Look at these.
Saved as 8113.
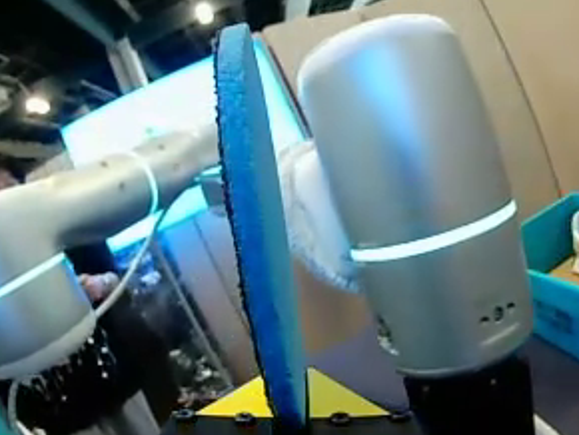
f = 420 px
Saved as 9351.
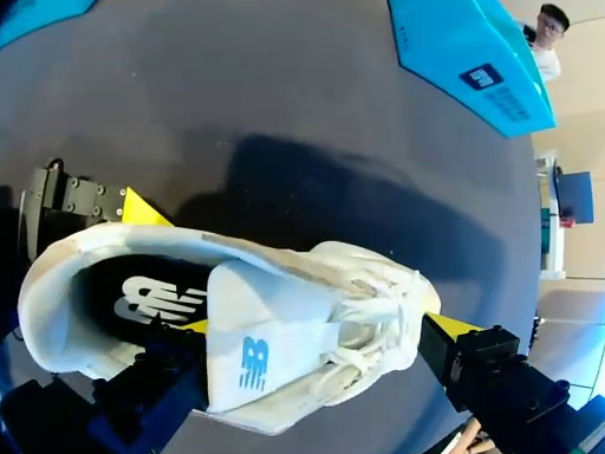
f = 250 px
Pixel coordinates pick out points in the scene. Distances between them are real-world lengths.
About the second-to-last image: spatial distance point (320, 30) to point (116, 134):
3.8 feet
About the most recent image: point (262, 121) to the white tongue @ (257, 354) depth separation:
0.3 feet
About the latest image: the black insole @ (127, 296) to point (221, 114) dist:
0.5 feet
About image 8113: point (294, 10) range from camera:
19.3 feet
